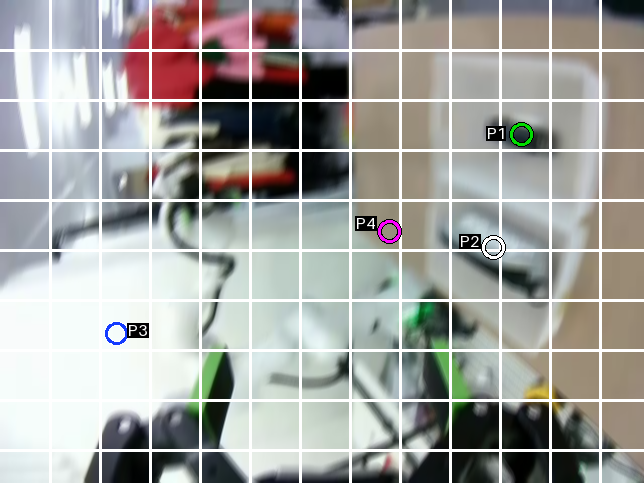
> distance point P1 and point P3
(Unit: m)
2.20
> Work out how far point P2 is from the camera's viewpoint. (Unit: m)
0.56
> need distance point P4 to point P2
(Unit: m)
0.40
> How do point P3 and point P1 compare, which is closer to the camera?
point P1
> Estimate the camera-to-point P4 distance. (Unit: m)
0.95
